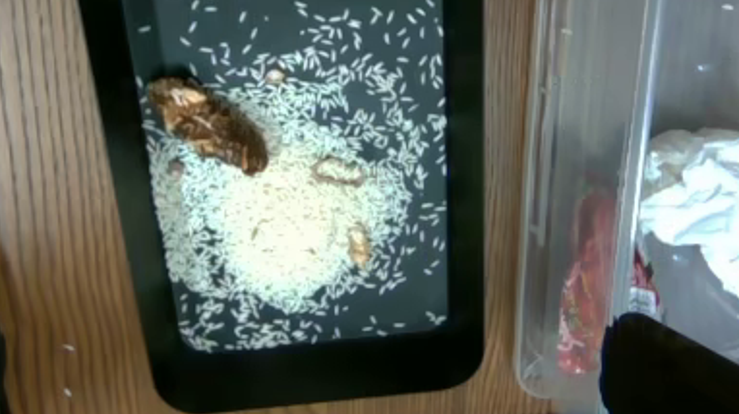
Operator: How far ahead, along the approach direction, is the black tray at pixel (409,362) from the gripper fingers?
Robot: About 0.215m along the axis.
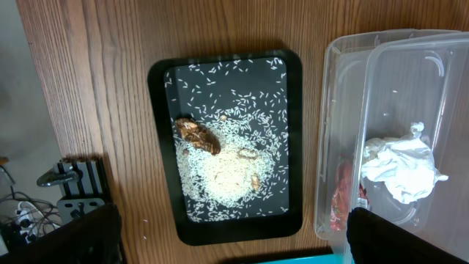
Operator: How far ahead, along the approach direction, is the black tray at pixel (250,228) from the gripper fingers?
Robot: About 0.212m along the axis.
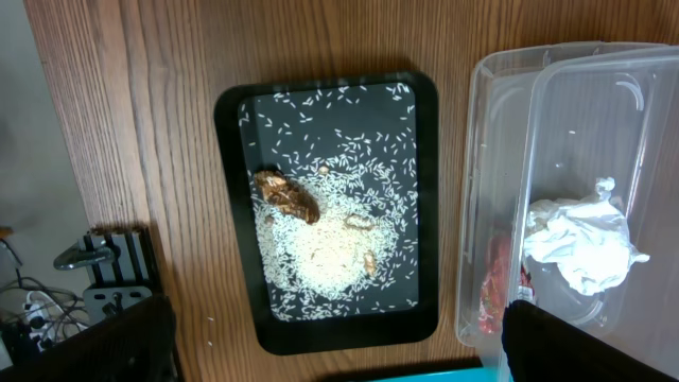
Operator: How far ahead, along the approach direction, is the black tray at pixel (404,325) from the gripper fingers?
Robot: About 0.216m along the axis.
